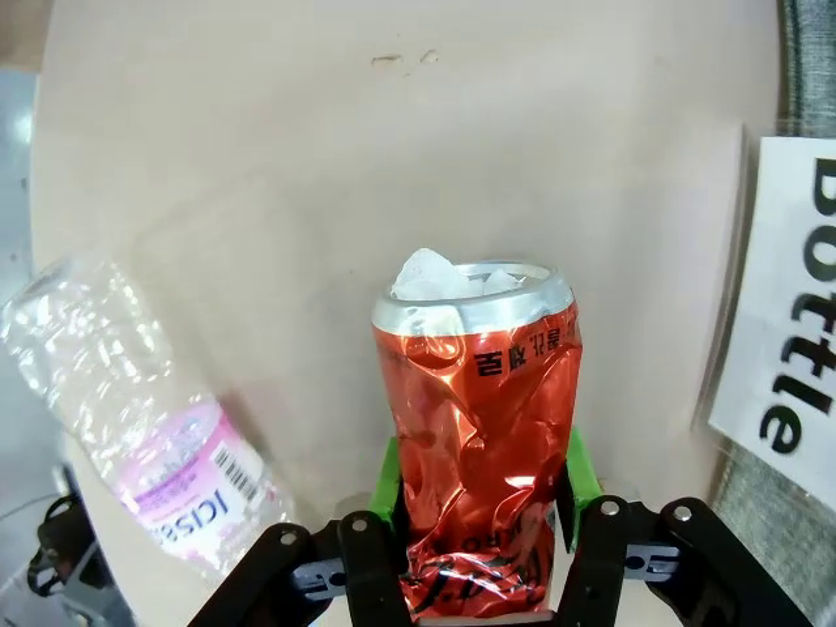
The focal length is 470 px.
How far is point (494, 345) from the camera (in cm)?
10.1
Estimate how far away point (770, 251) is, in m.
0.127
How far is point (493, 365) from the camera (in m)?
0.102
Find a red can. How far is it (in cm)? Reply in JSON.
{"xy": [482, 418], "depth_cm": 10.5}
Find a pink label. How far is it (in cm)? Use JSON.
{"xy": [196, 481], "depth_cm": 13.8}
